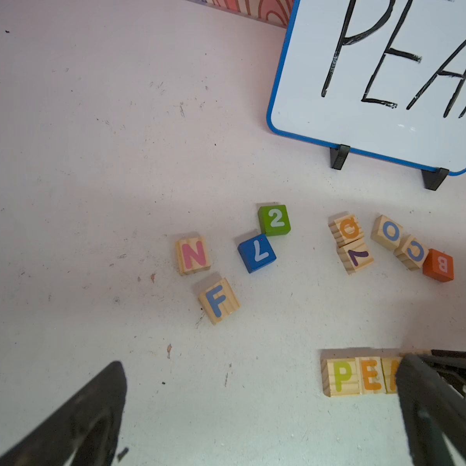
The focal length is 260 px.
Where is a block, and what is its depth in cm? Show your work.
Position in the image: (271, 214)
Edges: (272, 205), (275, 235)
Size in pixels = √((275 - 272)² + (235 - 205)²) = 30 px
True size ≈ 3.2 cm
Distance from the camera = focal length × true size / size in pixels = 260 × 3.2 / 30 = 27.7 cm
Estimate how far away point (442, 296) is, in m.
0.315
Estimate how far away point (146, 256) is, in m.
0.252
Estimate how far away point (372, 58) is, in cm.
27.9
